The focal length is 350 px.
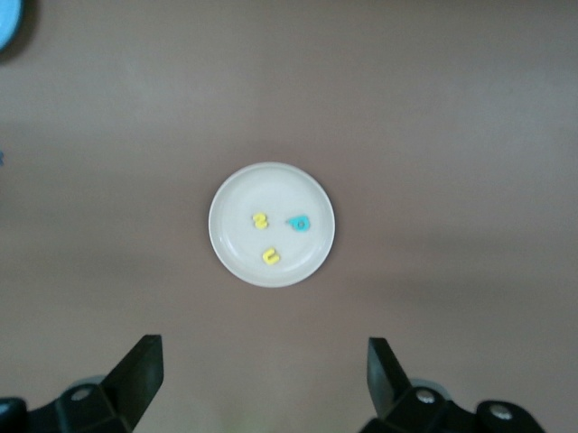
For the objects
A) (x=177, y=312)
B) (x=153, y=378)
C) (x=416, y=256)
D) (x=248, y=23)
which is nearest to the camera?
(x=153, y=378)

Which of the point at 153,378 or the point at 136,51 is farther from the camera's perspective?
the point at 136,51

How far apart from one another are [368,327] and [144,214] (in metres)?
0.423

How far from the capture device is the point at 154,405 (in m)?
0.648

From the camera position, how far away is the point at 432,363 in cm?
60.4

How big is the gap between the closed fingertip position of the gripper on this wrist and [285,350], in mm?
482

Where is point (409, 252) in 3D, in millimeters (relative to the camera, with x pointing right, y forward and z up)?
(193, 569, -56)

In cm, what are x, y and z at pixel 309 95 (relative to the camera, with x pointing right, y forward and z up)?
(2.7, 53.0, 18.7)

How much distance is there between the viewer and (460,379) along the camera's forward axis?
0.607m

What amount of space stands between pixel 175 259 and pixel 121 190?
143 millimetres

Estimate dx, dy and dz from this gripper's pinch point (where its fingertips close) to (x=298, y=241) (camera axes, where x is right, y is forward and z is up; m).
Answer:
(0.022, 0.405, 0.022)

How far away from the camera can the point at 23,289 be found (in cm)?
61.5

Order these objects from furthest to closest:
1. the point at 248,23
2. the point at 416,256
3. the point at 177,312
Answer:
1. the point at 177,312
2. the point at 416,256
3. the point at 248,23

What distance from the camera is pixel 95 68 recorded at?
21.12 inches

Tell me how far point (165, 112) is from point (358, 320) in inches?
18.28

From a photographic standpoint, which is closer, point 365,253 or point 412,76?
point 412,76

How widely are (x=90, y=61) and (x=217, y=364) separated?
0.544 meters

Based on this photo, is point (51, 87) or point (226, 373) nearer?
point (51, 87)

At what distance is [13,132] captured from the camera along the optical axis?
0.561 metres

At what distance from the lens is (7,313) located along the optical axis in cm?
62.5

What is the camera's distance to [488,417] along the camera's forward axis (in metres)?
0.094

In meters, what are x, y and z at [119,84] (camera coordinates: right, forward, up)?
(-0.267, 0.540, 0.208)

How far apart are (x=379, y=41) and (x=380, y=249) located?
31.7 cm

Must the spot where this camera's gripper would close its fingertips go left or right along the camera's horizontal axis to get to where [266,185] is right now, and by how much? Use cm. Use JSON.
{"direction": "left", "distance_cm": 2.8}

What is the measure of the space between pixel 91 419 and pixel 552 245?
662mm

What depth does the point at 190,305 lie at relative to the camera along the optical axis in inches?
23.88

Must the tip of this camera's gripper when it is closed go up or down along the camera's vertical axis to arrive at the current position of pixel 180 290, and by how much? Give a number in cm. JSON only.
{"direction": "down", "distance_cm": 6.7}
